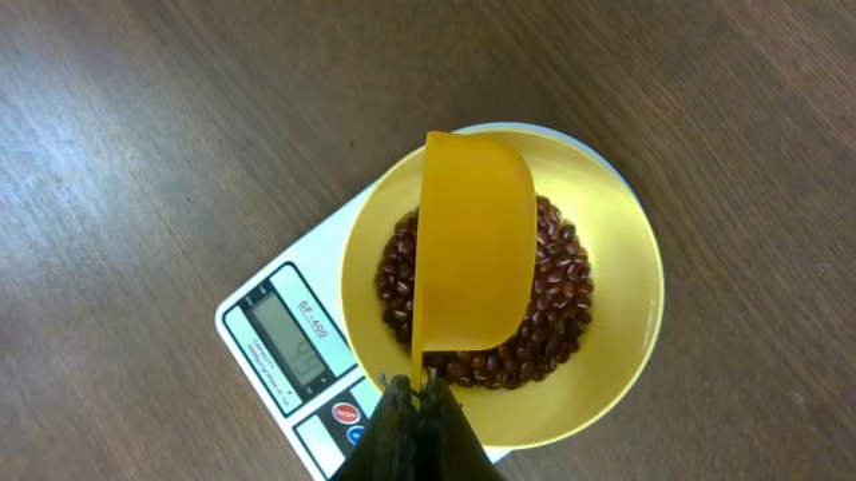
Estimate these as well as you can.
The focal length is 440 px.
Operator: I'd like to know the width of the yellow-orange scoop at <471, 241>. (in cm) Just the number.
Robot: 2.9
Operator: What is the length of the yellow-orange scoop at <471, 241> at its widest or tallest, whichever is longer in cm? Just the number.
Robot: 5.6
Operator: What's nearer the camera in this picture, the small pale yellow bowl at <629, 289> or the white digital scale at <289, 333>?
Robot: small pale yellow bowl
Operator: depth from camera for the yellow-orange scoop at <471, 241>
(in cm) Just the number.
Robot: 10.2
